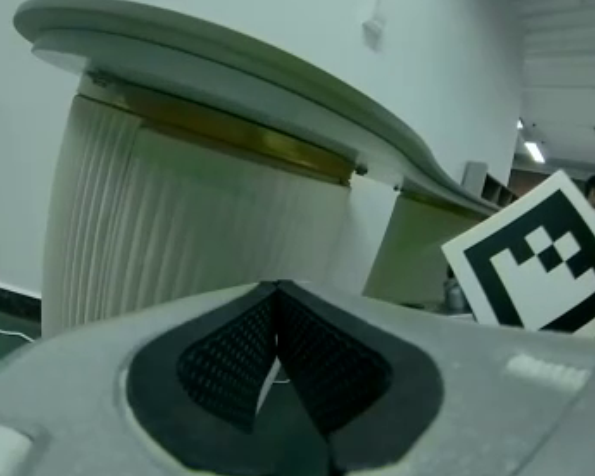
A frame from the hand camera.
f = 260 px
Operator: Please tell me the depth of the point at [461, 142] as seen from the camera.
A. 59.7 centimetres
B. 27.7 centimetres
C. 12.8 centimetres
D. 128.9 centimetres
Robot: D. 128.9 centimetres
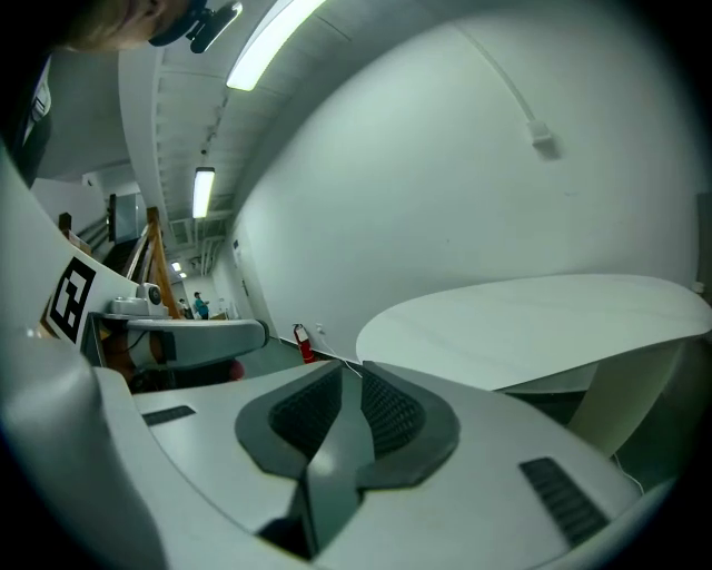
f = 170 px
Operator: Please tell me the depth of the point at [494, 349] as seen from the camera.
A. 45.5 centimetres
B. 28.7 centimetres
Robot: B. 28.7 centimetres
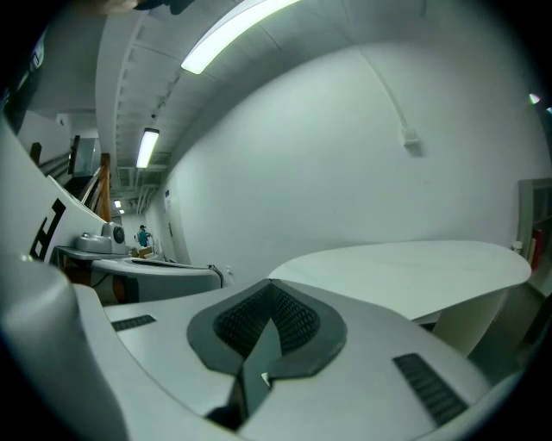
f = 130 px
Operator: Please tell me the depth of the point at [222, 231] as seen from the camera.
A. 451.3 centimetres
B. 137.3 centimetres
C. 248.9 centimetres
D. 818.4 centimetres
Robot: B. 137.3 centimetres
